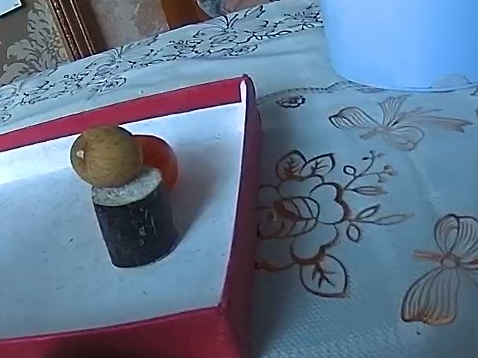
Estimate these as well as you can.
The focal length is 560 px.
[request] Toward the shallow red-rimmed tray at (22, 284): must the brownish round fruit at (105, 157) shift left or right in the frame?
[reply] left
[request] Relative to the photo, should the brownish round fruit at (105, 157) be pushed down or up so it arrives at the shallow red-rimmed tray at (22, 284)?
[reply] down
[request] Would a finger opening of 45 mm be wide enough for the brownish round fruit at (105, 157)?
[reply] yep
